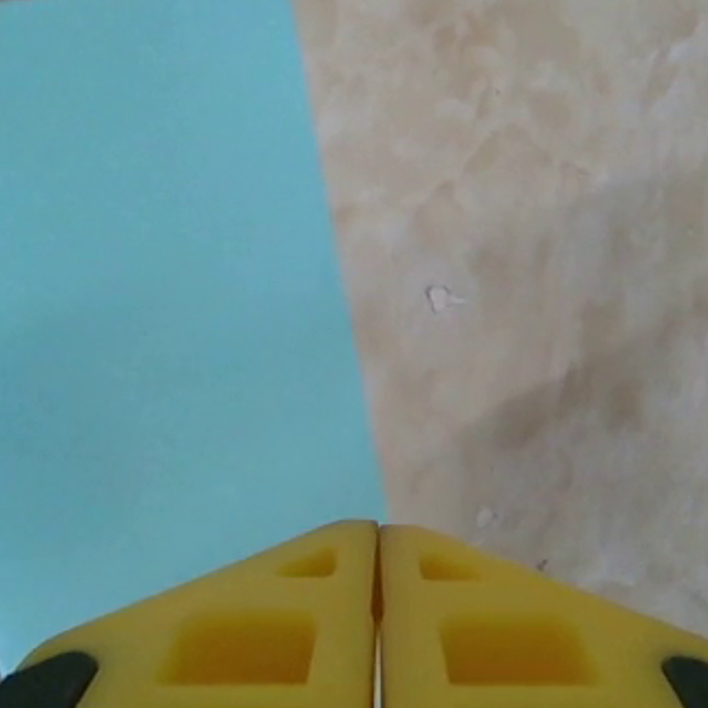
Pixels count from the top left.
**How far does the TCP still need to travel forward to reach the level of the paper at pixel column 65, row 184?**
about 0.072 metres

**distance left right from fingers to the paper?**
left: 0.055 metres

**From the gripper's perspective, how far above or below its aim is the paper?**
up: 0.015 metres

